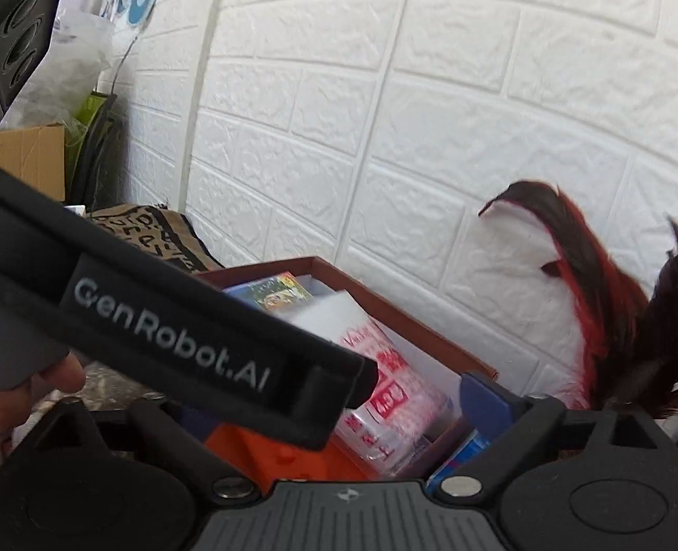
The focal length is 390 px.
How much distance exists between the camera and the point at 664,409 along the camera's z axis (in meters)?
0.144

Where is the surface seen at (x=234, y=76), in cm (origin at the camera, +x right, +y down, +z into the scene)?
(-13.2, -25.1, 43.0)

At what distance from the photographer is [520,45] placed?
0.207m

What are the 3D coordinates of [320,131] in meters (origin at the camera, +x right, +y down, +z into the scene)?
(-0.018, -0.136, 0.347)

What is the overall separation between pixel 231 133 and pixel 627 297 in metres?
0.444

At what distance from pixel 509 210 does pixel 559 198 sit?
0.055 meters

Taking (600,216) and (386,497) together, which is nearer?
(386,497)

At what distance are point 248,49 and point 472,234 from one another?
348 millimetres

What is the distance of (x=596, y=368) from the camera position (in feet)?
0.562

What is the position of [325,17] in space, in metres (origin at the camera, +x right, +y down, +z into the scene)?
(-0.015, -0.251, 0.317)

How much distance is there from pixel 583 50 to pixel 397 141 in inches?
6.33

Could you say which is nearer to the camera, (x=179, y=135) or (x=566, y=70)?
(x=566, y=70)

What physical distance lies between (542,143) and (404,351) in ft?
0.560

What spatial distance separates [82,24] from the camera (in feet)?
1.865

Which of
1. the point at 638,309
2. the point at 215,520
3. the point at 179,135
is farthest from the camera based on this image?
the point at 179,135

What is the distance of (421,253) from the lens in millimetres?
296

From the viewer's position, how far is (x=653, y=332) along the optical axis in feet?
0.453

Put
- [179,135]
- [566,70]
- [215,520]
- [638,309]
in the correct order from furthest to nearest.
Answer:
[179,135], [566,70], [638,309], [215,520]

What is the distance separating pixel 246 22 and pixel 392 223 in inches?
13.05

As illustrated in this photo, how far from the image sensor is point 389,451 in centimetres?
17.9

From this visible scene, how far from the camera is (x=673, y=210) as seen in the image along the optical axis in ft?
0.532

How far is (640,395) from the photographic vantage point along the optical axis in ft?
0.487

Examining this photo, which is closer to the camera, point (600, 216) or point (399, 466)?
point (399, 466)
